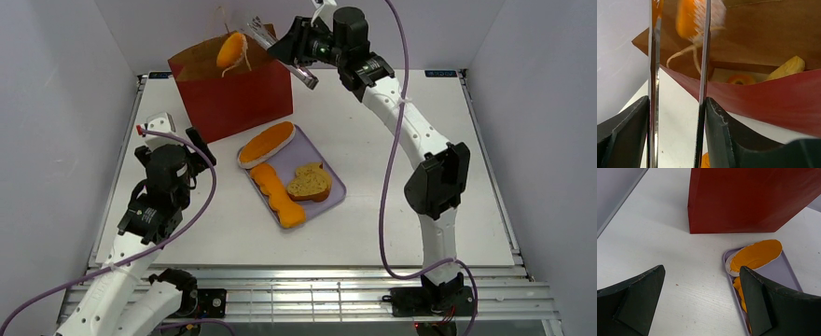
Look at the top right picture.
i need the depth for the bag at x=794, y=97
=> 10.2 inches
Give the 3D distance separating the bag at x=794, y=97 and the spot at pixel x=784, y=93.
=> 0.5 inches
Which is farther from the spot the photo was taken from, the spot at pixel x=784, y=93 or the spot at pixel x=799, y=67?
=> the spot at pixel x=799, y=67
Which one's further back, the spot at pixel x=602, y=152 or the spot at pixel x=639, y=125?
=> the spot at pixel x=639, y=125
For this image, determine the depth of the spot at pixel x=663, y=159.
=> 21.6 inches
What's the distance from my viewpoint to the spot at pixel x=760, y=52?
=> 17.4 inches
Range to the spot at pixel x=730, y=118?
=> 4.1 inches
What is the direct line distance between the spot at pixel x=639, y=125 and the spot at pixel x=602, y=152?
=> 2.0 inches
